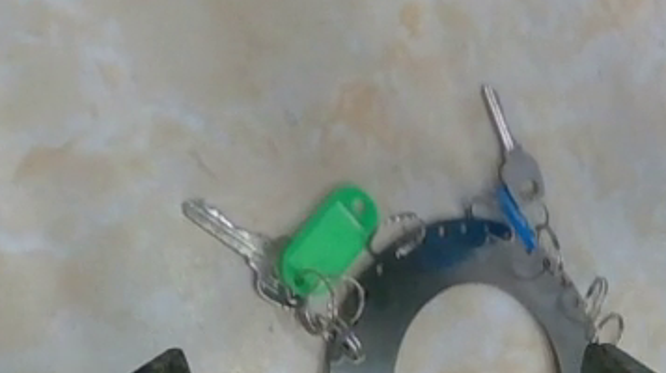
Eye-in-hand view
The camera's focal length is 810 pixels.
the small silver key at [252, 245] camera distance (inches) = 10.9
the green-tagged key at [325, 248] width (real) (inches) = 0.9
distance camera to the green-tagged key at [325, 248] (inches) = 11.3
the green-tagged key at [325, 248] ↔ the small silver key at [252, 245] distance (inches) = 1.0
